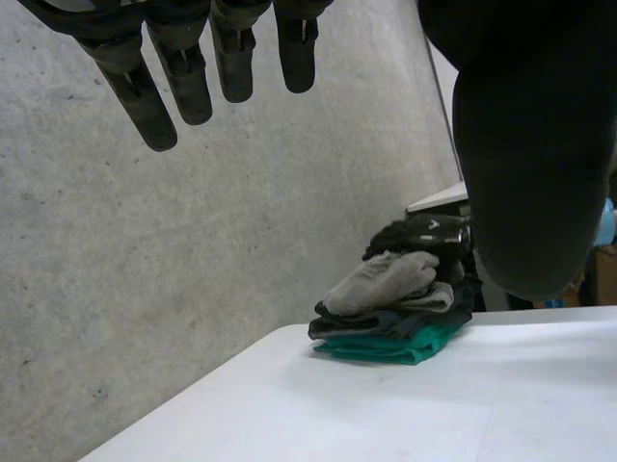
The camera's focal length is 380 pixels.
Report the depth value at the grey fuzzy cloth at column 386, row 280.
56.9 cm

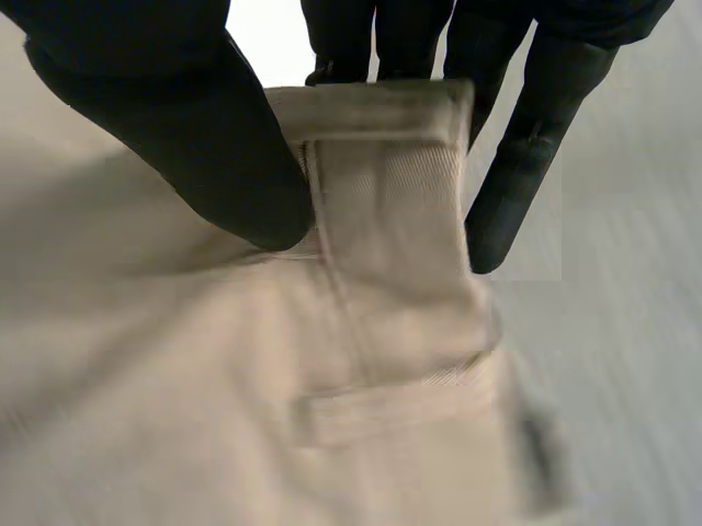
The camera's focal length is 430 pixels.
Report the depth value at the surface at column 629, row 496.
51.8 cm

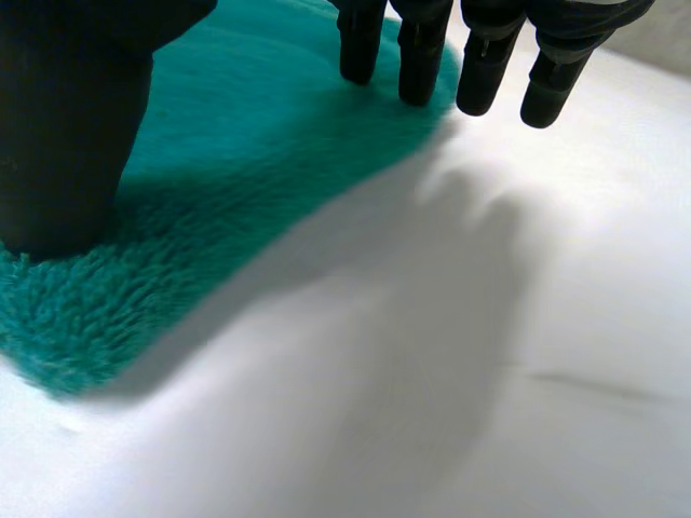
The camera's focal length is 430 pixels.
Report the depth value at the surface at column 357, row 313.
13.3 cm

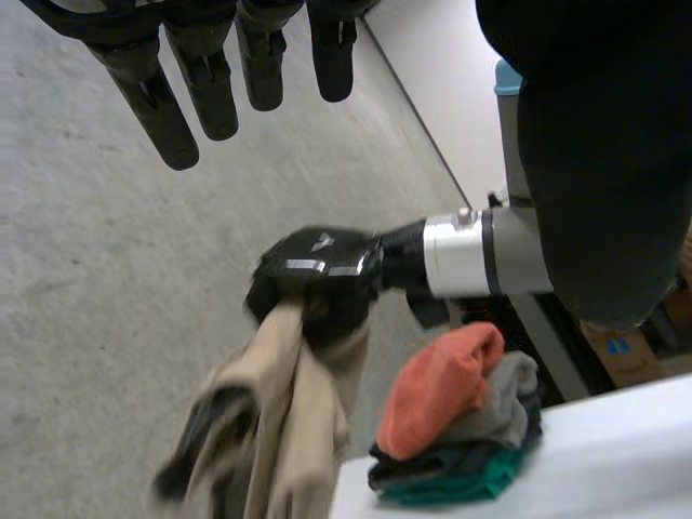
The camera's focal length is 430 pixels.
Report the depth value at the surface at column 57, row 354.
62.2 cm

